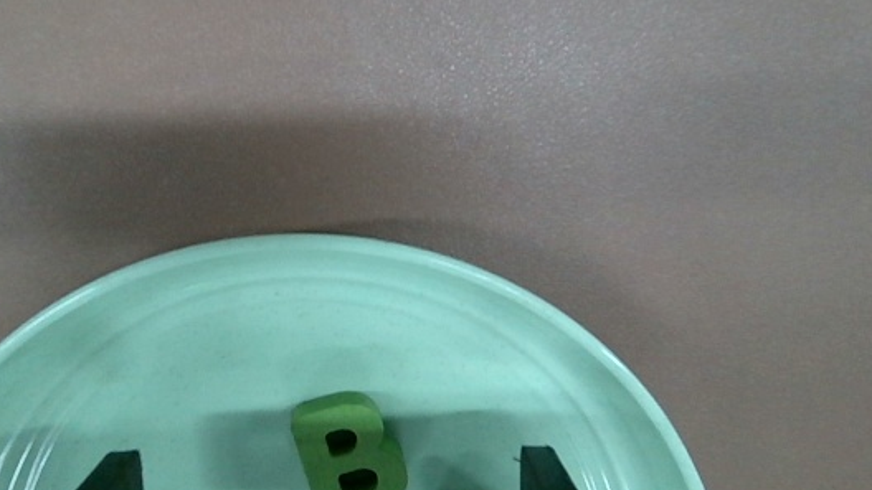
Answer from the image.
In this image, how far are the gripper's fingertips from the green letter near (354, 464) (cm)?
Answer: About 0.9 cm straight-line.
